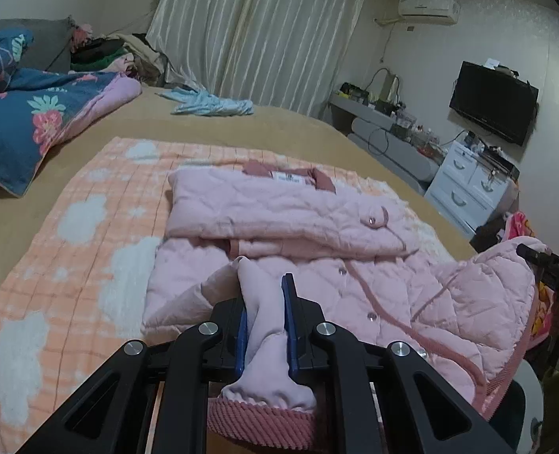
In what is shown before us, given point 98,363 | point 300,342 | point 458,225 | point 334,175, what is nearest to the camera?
point 300,342

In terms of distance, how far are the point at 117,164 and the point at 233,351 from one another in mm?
590

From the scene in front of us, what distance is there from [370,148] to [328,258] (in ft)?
6.622

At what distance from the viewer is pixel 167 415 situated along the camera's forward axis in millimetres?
41

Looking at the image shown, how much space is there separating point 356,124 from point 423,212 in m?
1.836

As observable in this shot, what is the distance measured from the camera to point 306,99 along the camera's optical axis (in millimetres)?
2690

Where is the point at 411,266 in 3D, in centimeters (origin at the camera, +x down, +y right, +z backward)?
(8.2, 27.9, -45.2)

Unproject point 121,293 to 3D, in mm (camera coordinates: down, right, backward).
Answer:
(84, -194, -246)

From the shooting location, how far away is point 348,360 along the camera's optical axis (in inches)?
2.47

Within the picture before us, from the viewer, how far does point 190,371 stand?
57 millimetres

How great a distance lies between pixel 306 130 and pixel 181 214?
113.7 centimetres

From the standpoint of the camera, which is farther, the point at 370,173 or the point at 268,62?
the point at 268,62

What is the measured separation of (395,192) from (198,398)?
37.92 inches

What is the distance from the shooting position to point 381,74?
2445mm

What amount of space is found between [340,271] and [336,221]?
9.6 centimetres

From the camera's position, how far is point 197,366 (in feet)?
0.195

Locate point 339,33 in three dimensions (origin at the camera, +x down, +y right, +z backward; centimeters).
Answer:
(-231.7, 76.3, -217.3)

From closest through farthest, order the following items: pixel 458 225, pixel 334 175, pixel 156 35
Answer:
1. pixel 334 175
2. pixel 458 225
3. pixel 156 35

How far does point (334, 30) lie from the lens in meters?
2.145

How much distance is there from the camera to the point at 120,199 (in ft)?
1.300

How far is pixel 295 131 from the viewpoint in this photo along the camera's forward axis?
1.165 meters

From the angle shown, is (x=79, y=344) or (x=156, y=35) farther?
(x=156, y=35)

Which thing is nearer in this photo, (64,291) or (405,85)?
(64,291)
